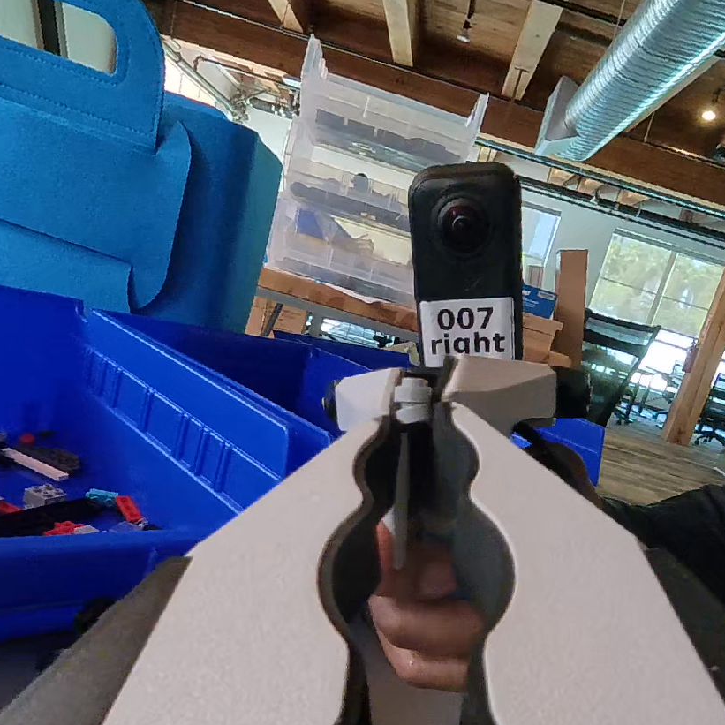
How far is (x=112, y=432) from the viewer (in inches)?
18.61

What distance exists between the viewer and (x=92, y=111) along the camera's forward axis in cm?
58.0

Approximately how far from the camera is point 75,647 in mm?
79

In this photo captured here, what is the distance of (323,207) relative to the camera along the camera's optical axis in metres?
1.808

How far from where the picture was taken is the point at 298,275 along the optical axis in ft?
5.968

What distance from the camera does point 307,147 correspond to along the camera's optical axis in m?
1.819

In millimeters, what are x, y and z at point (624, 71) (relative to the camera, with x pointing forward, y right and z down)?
(4522, 1578, -1661)

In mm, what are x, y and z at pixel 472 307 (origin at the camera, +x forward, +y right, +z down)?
(304, 47, -19)

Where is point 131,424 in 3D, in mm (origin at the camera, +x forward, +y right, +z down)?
(456, -143, 44)

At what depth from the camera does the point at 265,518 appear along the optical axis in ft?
0.331

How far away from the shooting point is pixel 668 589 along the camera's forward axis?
0.272 feet

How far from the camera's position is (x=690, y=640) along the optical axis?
7.5cm
